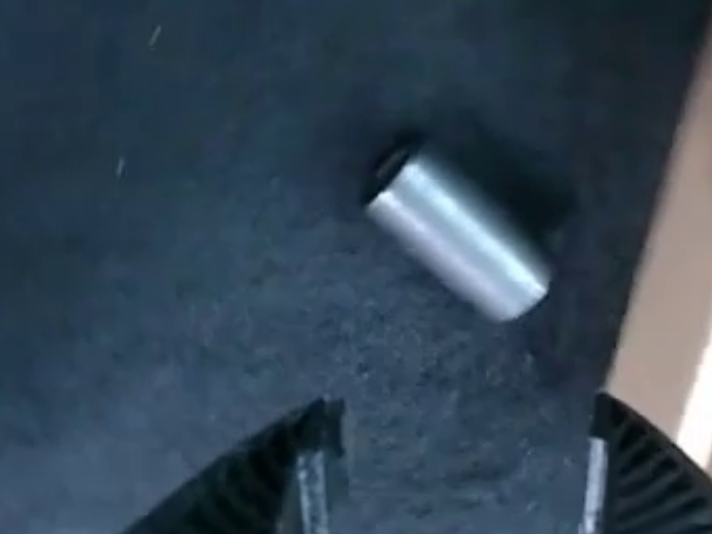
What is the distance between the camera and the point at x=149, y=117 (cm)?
From the lens, the point at x=149, y=117 is about 17.5cm away.
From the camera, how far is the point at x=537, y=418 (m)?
The depth of the point at x=537, y=418 is 0.199m.
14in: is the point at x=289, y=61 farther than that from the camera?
no
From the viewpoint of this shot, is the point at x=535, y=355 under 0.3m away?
yes
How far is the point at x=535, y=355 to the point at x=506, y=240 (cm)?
distance from the point at x=535, y=355 to the point at x=506, y=240 is roughly 3.4cm
